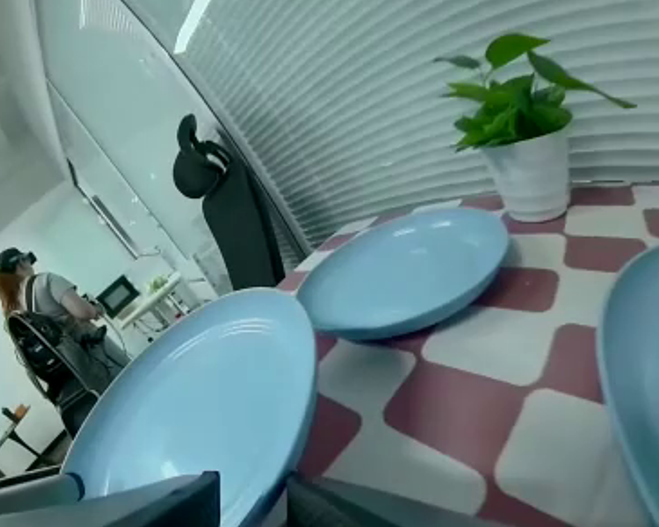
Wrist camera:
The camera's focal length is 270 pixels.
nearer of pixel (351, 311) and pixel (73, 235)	pixel (351, 311)
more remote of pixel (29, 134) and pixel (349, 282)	pixel (29, 134)
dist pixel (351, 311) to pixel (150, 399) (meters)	0.24
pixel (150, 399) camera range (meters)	0.18
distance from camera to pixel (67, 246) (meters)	2.38
